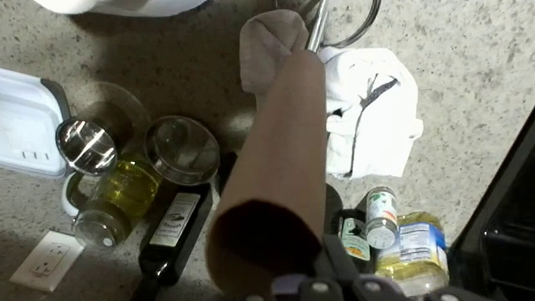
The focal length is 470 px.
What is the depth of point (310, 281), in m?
0.130
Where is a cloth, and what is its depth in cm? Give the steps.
Pixel: (275, 33)
Edges: (241, 81), (292, 11)
Size in pixels = sqrt((292 - 241)**2 + (81 - 11)**2) = 87 px
Actual size ~ 11.5 cm
Depth = focal length * actual size / size in pixels = 470 * 11.5 / 87 = 62.1 cm
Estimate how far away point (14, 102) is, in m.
0.791
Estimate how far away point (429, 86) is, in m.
0.629
